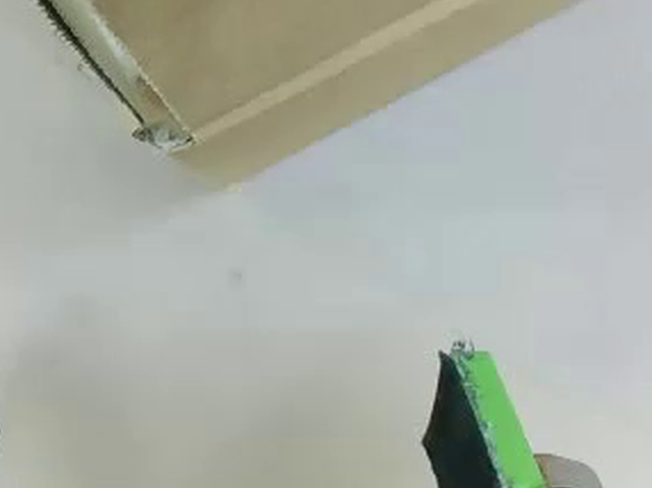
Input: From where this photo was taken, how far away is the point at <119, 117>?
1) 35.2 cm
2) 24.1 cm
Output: 2)
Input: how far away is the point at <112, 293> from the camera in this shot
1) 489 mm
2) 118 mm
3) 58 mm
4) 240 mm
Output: 4)
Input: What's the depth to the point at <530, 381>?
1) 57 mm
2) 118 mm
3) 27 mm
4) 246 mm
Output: 4)
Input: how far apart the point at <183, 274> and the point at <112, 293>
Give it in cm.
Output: 2.2 cm
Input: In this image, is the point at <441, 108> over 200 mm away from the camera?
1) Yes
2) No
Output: 1)
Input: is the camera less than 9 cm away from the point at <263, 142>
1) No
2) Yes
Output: 1)
